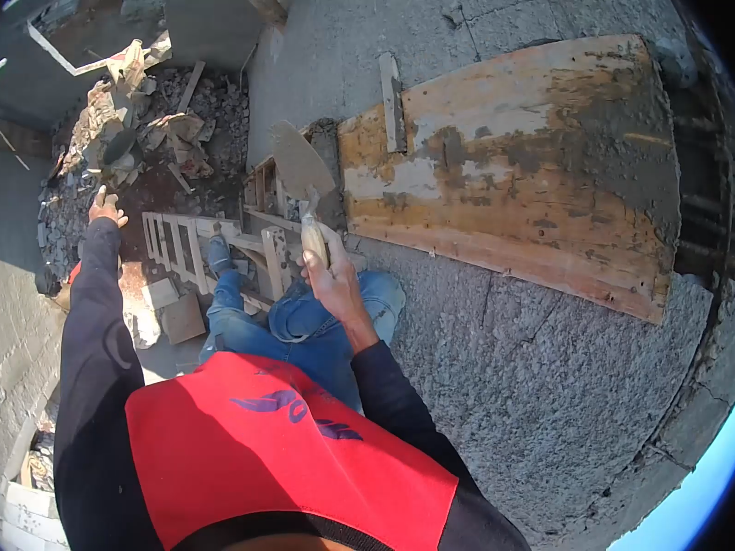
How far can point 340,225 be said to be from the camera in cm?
79.8

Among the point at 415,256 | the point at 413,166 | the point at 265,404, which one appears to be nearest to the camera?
the point at 265,404

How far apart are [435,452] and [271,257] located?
702 mm

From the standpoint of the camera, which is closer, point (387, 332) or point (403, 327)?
point (387, 332)

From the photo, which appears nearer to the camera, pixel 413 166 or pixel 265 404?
pixel 265 404

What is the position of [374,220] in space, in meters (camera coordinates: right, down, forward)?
(0.018, -0.128, 0.653)

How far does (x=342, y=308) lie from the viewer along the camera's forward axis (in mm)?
395

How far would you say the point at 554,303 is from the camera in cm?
30.8

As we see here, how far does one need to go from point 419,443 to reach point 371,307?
0.913 feet

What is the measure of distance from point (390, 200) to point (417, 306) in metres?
0.229

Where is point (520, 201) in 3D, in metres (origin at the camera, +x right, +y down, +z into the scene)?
(0.199, -0.094, 0.319)

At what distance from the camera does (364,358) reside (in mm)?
402

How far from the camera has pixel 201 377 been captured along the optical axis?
305mm

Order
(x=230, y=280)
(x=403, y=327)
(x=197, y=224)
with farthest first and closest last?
(x=197, y=224), (x=230, y=280), (x=403, y=327)

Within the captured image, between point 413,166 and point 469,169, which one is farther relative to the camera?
point 413,166

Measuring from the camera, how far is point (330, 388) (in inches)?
23.67

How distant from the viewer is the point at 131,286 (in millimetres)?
2433

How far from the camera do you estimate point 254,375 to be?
36.6 cm

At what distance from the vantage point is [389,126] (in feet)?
1.677

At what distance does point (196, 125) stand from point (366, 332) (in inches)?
101.86

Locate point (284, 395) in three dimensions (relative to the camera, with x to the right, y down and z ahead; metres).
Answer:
(-0.103, 0.153, 0.324)

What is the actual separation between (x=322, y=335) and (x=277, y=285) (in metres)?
0.353

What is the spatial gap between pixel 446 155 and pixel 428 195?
0.267 ft
